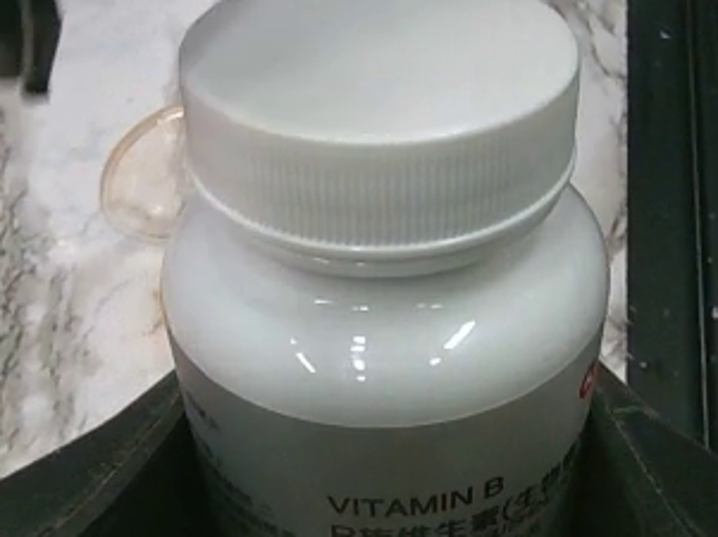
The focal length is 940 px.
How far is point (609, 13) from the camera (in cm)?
48.1
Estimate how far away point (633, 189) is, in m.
0.44
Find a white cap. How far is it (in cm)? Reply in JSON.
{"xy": [382, 118], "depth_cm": 7.8}
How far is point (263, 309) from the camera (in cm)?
8.7
